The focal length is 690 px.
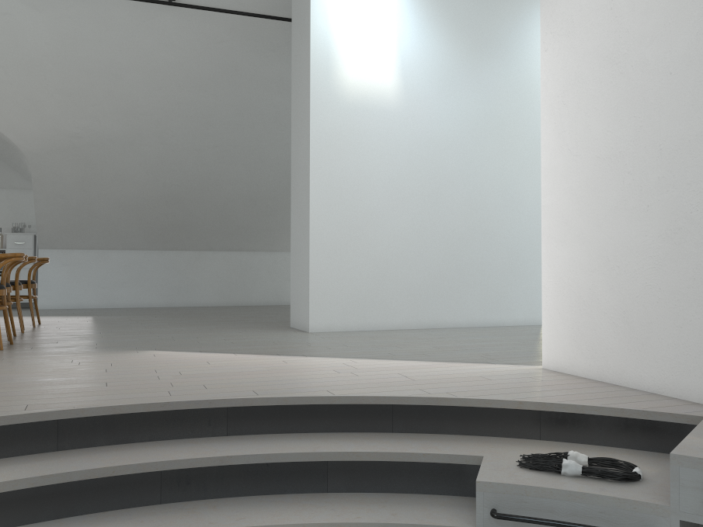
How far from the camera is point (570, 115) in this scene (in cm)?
395

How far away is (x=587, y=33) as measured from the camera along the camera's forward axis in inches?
150

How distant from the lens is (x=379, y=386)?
3.55 meters

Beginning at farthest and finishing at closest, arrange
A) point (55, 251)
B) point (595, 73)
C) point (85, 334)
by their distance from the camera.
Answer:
point (55, 251), point (85, 334), point (595, 73)

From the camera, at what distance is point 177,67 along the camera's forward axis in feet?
27.5

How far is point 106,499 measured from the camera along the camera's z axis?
9.00ft

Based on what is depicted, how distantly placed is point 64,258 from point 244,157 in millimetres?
3295

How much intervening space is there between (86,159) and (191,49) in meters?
2.27

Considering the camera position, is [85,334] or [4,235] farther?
[4,235]

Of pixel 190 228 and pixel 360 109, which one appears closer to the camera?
pixel 360 109

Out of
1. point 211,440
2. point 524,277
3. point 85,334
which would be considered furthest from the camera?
point 524,277

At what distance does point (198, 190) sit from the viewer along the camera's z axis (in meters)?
10.2

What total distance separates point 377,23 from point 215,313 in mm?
4643

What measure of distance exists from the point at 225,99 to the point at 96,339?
4065 millimetres

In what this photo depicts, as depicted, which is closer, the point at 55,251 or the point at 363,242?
the point at 363,242

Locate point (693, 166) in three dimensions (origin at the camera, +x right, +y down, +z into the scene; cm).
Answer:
(157, -45, 312)

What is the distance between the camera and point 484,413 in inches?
126

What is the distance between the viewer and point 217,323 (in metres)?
7.79

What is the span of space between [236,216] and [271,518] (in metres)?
8.46

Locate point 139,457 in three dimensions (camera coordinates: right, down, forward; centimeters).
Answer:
(-87, 80, 288)

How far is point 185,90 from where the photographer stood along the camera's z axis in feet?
28.4

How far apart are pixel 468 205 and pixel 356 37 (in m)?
2.06

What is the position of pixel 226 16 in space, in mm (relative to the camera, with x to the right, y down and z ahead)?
(-1443, -2853, 7935)
